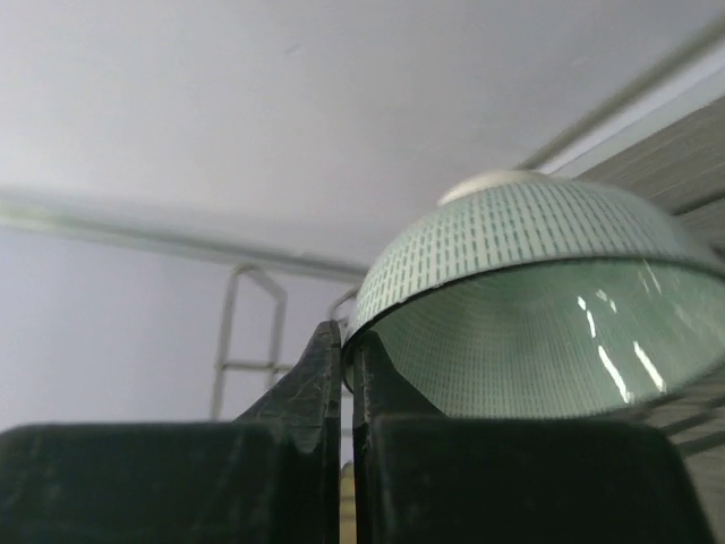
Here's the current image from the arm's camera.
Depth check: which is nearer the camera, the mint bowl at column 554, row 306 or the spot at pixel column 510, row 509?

the spot at pixel column 510, row 509

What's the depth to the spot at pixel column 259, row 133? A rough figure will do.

0.43 m

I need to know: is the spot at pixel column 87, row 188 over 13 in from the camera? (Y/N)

Y

